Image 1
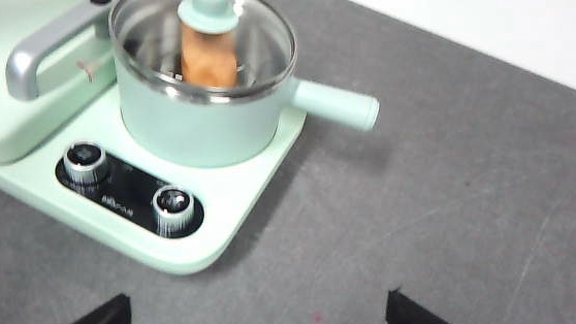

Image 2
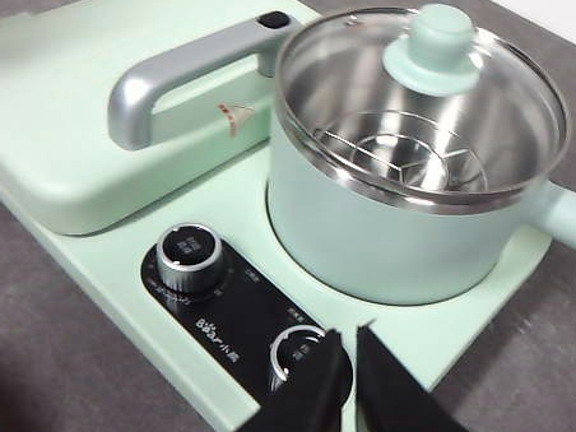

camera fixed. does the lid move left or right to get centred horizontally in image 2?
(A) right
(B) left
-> B
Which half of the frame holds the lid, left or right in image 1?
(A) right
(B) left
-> B
